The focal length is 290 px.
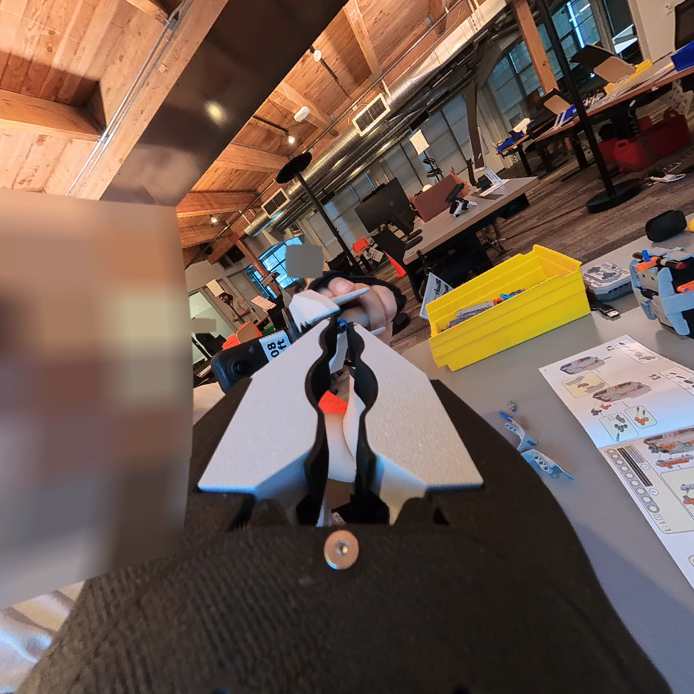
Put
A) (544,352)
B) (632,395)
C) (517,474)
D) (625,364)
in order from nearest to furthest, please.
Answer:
(517,474) → (632,395) → (625,364) → (544,352)

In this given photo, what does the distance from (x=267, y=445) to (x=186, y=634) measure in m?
0.036

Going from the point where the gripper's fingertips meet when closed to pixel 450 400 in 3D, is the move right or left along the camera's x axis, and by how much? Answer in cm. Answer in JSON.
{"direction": "right", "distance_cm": 3.2}

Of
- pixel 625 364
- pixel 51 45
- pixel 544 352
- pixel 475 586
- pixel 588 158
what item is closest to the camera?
pixel 475 586

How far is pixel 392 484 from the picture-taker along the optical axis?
6.8cm

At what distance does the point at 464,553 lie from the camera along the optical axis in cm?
5.0

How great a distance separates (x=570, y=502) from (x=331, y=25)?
5.760 m

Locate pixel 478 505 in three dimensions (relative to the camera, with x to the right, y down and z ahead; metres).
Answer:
(0.027, 0.033, 0.060)

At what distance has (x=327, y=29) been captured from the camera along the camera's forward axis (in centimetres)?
392.8

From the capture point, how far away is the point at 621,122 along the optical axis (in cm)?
276.6

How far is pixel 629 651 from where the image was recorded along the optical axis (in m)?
0.043

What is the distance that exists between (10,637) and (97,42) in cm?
391.9

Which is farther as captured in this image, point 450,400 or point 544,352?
point 544,352

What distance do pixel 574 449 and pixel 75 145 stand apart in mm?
4600

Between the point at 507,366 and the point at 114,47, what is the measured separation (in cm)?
398.1

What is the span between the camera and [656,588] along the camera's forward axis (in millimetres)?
227

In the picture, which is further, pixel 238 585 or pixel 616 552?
pixel 616 552

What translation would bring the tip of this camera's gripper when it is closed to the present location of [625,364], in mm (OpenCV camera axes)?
(380, 37, 243)

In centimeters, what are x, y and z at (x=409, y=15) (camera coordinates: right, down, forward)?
(104.1, -551.0, 483.2)

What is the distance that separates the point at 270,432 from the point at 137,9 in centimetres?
389.3

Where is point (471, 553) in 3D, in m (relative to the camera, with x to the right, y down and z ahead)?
(0.021, 0.035, 0.050)

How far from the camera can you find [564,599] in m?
0.047

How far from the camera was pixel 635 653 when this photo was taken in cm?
4.2

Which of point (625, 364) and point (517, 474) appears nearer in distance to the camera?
point (517, 474)

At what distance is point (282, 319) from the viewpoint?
2666 millimetres

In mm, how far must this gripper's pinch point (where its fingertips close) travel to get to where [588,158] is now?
6047

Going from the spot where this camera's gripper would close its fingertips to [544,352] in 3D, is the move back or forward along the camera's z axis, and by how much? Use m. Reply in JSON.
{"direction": "forward", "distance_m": 0.362}
